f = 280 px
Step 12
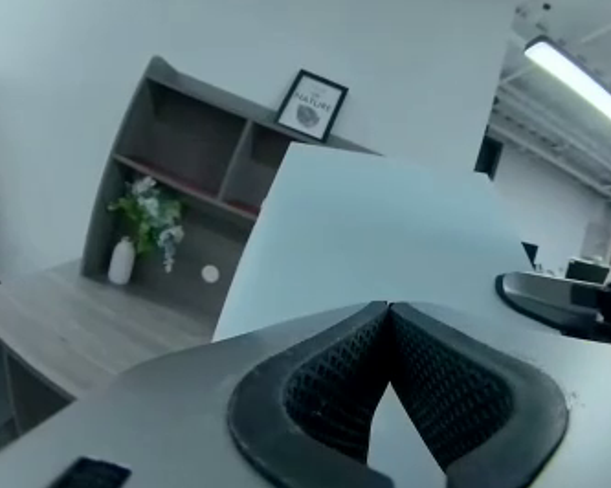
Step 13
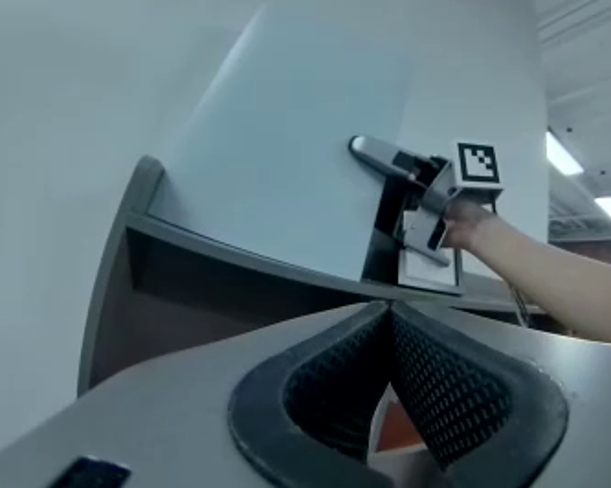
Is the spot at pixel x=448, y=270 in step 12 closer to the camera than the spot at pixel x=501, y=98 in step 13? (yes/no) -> Yes.
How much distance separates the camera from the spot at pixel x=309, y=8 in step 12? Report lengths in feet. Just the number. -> 2.2
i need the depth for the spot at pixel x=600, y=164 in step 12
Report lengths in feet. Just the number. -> 7.8
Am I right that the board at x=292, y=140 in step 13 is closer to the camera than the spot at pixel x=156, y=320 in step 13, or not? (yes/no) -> Yes.
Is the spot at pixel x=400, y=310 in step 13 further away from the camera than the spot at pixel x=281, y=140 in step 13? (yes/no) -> No.
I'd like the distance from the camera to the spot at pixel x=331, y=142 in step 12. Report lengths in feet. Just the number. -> 2.5
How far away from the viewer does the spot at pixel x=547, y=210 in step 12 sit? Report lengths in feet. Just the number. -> 10.8
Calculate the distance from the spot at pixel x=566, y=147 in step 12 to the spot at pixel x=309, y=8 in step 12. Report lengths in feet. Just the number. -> 13.3
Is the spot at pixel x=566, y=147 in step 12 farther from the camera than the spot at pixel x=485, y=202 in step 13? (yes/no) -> Yes.
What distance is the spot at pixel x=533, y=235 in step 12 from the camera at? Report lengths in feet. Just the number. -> 11.1
